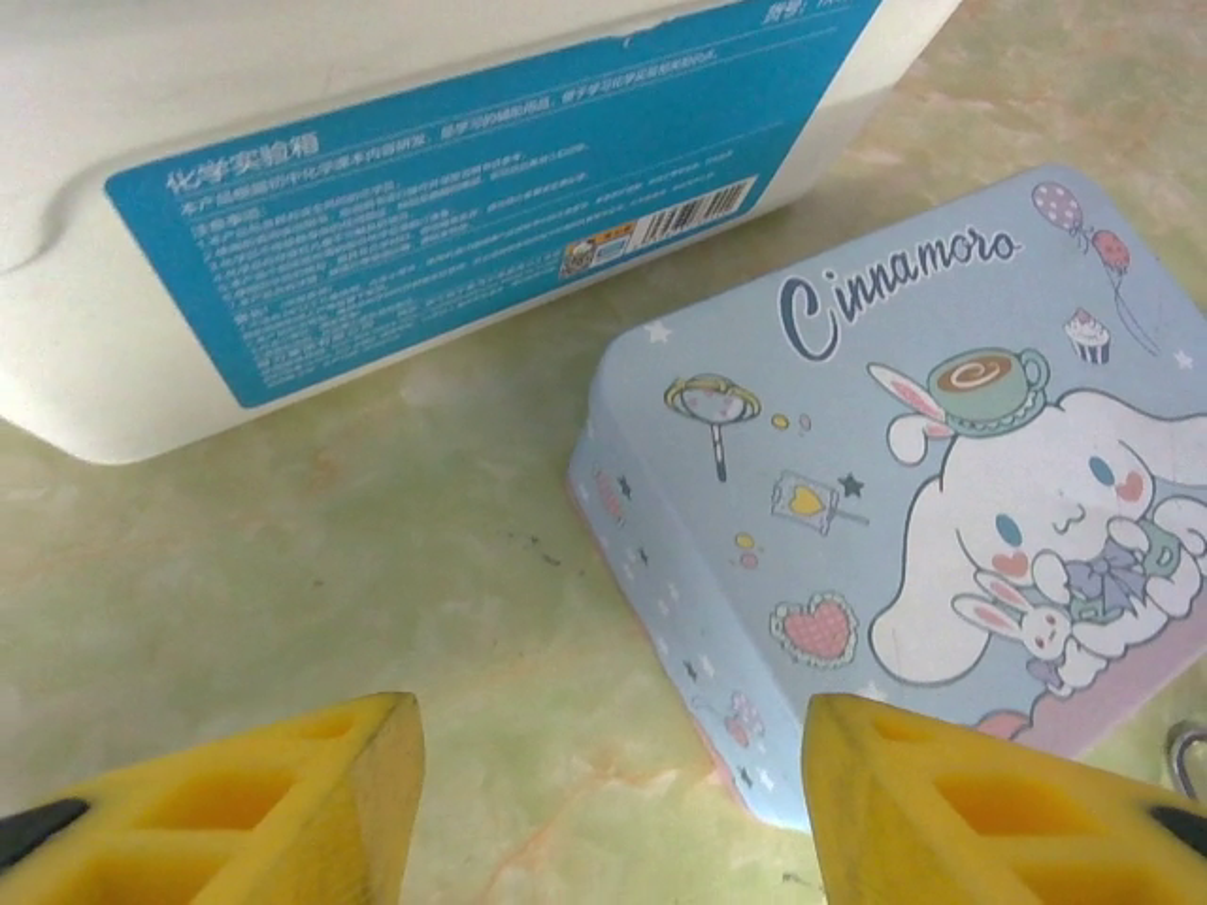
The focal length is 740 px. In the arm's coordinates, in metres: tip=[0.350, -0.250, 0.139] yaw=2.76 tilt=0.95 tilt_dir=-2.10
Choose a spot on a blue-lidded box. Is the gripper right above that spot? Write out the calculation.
Blue-lidded box: pixel (898, 472)
Spot straight below the gripper: (524, 735)
Gap right in the picture ~ 0.078 m
Gap up in the picture ~ 0.055 m
Picture right, in the arm's axes = (cos(yaw), sin(yaw)) = (cos(2.76), sin(2.76)) = (-0.928, 0.372)
Picture up, in the arm's axes = (-sin(yaw), cos(yaw)) = (-0.372, -0.928)
Move = gap right * picture right + gap up * picture up = 0.078 * (-0.928, 0.372) + 0.055 * (-0.372, -0.928) = (-0.093, -0.022) m
Goal = tip + move = (0.350, -0.250) + (-0.093, -0.022) = (0.257, -0.272) m
Length of the move = sqrt((-0.093)**2 + (-0.022)**2) = 0.096 m
Lined up (within 0.02 m)? 0.096 >= 0.02, so no
